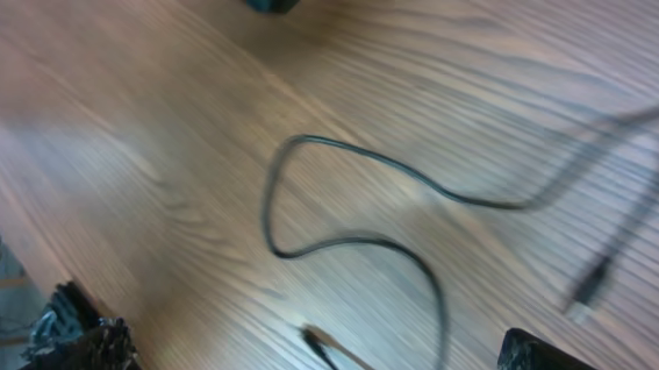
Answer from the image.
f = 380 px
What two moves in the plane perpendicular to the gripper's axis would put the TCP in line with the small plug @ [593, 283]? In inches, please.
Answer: Move 7.3 inches to the right and 3.2 inches down.
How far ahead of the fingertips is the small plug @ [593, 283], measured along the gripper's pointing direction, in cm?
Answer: 13.9 centimeters ahead.
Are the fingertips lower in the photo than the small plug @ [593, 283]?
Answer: Yes.
